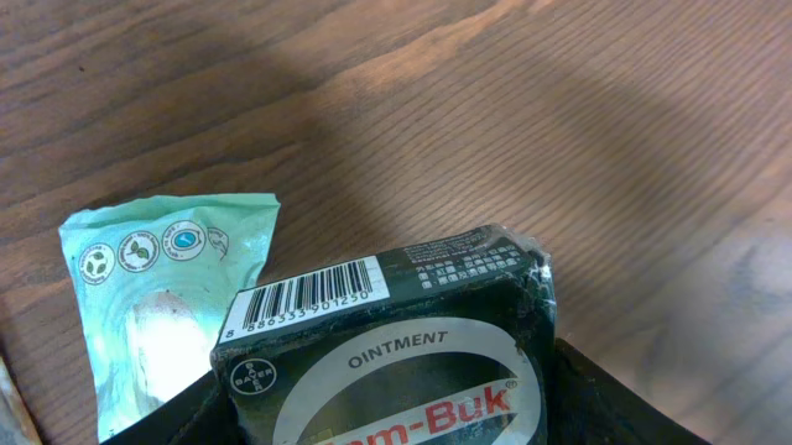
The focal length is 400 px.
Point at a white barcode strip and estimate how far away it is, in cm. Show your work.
Location: (270, 307)
Endpoints: (227, 319), (382, 275)
Size in pixels = sqrt((382 - 227)^2 + (319 - 275)^2) = 161 px
Physical size: about 3.0 cm
Distance = focal length * physical size / size in pixels = 400 * 3.0 / 161 = 7.5 cm
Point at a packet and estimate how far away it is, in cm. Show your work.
Location: (386, 350)
Endpoints: (220, 334), (553, 334)
Size in pixels = 553 - 220 = 333 px
Physical size: about 6.2 cm
Distance = focal length * physical size / size in pixels = 400 * 6.2 / 333 = 7.4 cm
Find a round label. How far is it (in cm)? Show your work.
Location: (97, 258)
Endpoints: (97, 244), (97, 283)
Size in pixels = 283 - 244 = 39 px
Physical size: about 1.3 cm
Distance = focal length * physical size / size in pixels = 400 * 1.3 / 39 = 13.3 cm
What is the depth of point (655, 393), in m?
0.210
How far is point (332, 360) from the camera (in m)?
0.071
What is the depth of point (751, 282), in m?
0.229
